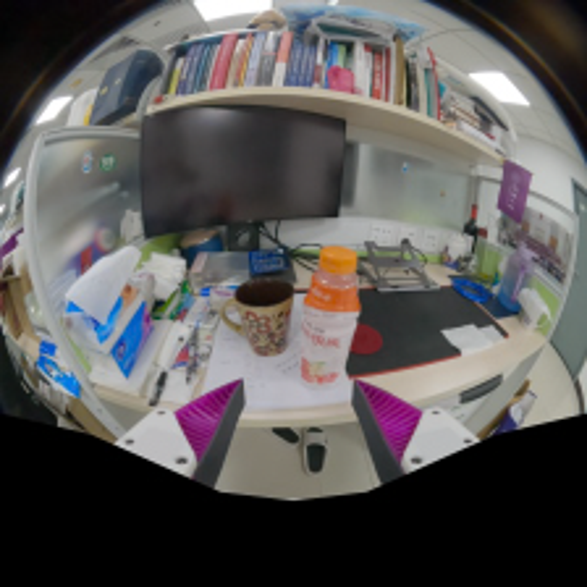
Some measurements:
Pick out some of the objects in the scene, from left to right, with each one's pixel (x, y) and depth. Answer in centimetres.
black monitor: [200, 166], 44.5 cm
brown patterned mug: [265, 305], 38.8 cm
white paper sheet: [268, 381], 31.9 cm
clear plastic bottle: [331, 302], 22.6 cm
metal laptop stand: [397, 268], 74.0 cm
black desk mat: [412, 323], 46.4 cm

